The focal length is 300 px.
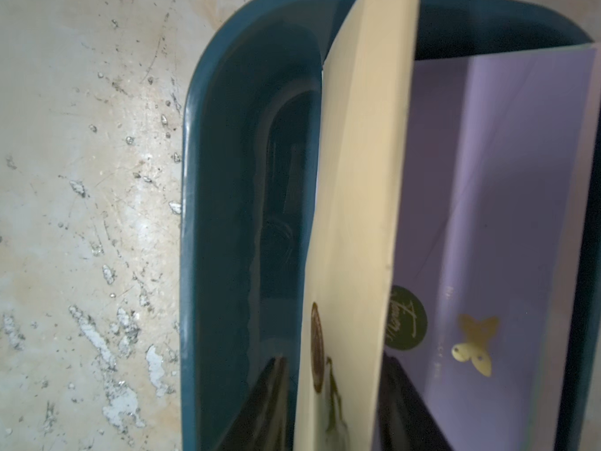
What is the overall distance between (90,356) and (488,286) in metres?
0.21

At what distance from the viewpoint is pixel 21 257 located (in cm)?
17.4

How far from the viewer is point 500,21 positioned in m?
0.10

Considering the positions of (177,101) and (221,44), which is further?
(177,101)

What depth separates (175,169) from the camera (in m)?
0.17

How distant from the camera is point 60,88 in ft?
0.52

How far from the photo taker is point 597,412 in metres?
0.20

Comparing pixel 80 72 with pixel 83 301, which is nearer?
pixel 80 72

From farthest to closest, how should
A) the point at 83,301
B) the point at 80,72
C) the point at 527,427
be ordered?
the point at 83,301
the point at 80,72
the point at 527,427

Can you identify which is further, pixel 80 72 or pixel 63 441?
pixel 63 441

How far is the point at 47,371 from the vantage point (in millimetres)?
187

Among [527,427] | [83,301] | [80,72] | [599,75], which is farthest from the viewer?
[83,301]

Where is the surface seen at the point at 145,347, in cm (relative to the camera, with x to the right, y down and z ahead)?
(-8.9, 6.5, 18.6)

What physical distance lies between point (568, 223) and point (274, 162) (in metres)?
0.13

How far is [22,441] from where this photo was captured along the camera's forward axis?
0.640 feet

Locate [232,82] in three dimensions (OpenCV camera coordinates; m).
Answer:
(-0.025, -0.050, 0.111)

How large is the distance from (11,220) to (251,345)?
142mm

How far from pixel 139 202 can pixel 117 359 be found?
8.8 centimetres

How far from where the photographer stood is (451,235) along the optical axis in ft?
0.39

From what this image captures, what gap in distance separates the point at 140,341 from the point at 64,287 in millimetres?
49

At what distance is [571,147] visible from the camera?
0.09 meters

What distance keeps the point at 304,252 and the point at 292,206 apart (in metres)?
0.03

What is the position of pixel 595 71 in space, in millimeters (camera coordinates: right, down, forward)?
(98, -48, 88)
